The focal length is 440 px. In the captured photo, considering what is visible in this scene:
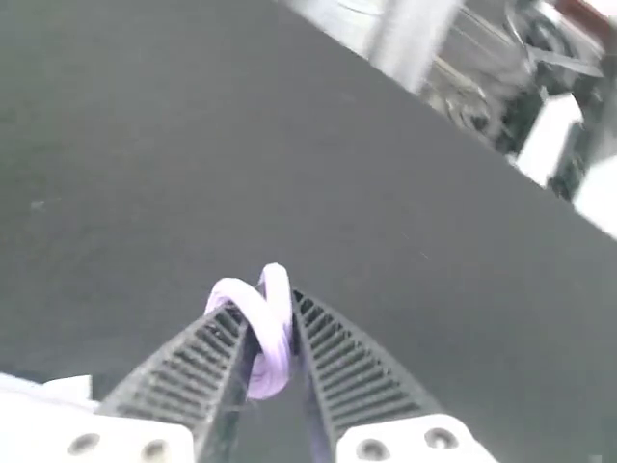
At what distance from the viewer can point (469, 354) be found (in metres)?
0.296

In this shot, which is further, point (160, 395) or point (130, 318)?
point (130, 318)

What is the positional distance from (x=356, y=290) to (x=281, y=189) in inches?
3.31

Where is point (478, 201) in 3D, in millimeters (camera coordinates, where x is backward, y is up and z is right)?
(-326, 20, 131)

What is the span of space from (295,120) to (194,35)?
91 millimetres

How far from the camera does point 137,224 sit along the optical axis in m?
0.268

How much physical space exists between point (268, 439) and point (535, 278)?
218 mm

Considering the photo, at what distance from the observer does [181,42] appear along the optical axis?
0.302 meters

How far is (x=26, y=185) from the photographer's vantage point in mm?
260

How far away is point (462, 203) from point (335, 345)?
24.9 centimetres

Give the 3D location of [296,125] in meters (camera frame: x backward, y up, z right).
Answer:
(-0.307, 0.072, -0.004)

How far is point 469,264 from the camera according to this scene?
12.27 inches

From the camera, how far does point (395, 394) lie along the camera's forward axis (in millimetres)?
88

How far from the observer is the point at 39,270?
25.2 centimetres

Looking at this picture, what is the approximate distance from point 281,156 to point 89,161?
0.397 feet

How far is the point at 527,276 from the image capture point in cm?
31.9

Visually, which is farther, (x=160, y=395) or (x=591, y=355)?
(x=591, y=355)

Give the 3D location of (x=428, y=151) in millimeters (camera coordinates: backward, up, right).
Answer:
(-327, 57, 94)

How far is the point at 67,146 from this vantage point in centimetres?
27.0

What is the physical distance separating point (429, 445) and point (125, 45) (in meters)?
0.303

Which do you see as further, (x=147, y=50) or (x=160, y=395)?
(x=147, y=50)
